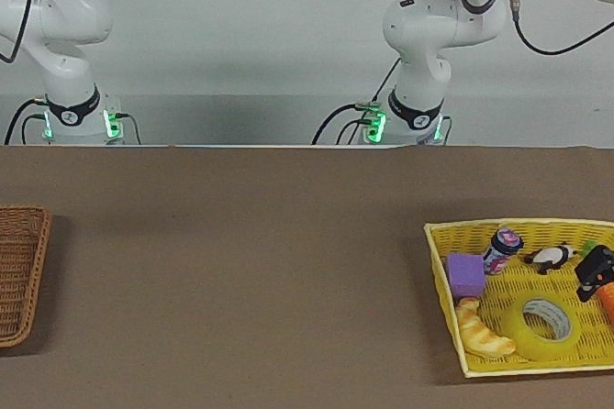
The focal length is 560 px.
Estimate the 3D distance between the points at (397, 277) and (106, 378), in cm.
55.4
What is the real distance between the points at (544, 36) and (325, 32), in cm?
68.8
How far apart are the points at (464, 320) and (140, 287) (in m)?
0.564
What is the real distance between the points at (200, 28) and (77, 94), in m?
0.607
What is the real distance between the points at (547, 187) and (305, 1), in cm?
87.5
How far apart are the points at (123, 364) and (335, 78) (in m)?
1.309
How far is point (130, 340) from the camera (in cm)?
96.6
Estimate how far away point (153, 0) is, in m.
1.626
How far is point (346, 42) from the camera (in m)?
1.759
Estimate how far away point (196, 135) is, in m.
2.054
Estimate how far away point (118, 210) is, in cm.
113.6
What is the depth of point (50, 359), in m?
0.943
